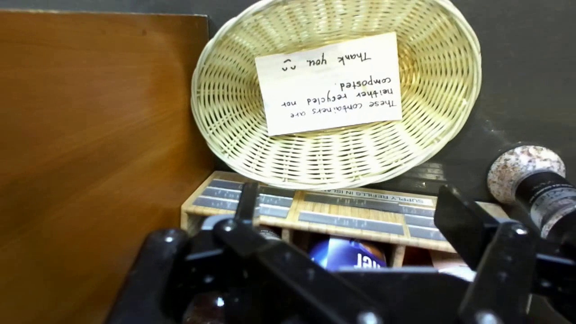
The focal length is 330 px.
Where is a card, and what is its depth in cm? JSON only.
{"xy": [330, 83], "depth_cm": 30.5}
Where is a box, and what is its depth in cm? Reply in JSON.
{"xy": [346, 211], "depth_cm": 29.9}
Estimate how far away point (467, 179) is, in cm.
32.2
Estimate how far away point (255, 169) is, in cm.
31.4
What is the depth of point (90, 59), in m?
0.176
